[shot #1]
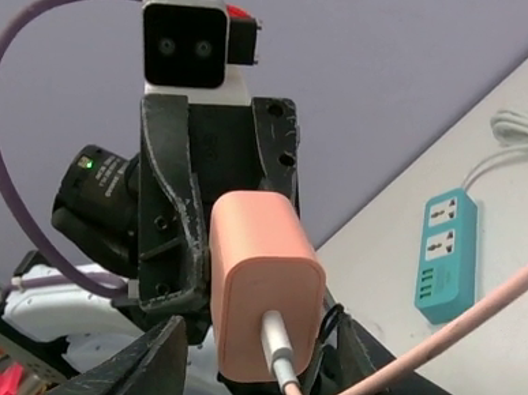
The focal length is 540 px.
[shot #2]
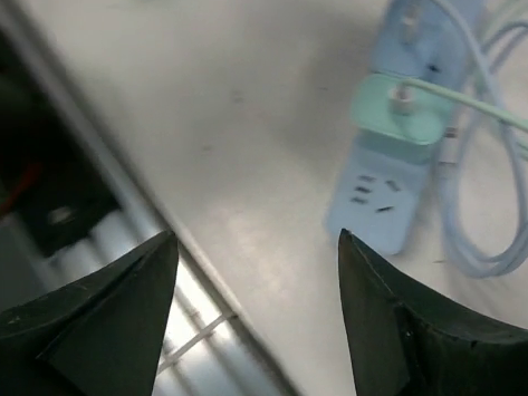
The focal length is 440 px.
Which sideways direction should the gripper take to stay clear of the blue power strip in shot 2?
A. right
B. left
B.
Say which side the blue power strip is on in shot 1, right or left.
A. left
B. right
B.
